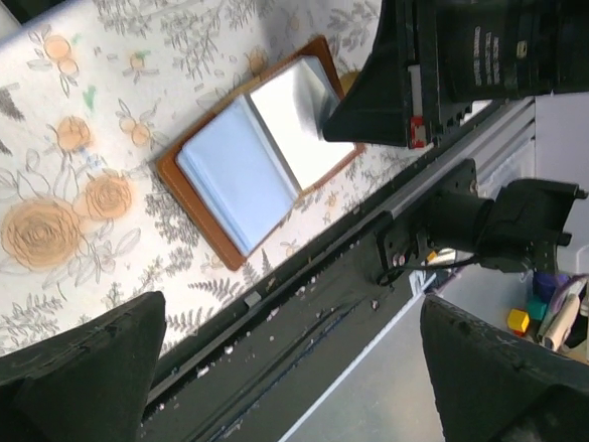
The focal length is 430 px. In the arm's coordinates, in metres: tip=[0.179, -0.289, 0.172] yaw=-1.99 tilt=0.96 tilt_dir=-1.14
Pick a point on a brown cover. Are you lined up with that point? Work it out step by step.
Brown cover: pixel (172, 176)
Where the gripper would land if lowered straight down: (110, 235)
Gap right in the picture ~ 0.038 m
Gap up in the picture ~ 0.035 m
Picture right, in the arm's axes = (cos(yaw), sin(yaw)) = (cos(-1.99), sin(-1.99)) = (-0.407, -0.913)
Picture up, in the arm's axes = (-sin(yaw), cos(yaw)) = (0.913, -0.407)
Move = gap right * picture right + gap up * picture up = 0.038 * (-0.407, -0.913) + 0.035 * (0.913, -0.407) = (0.016, -0.049) m
Target = tip + move = (0.179, -0.289) + (0.016, -0.049) = (0.195, -0.338) m
Distance to move = sqrt(0.016**2 + (-0.049)**2) = 0.052 m
Lined up (within 0.02 m)? 0.052 >= 0.02, so no
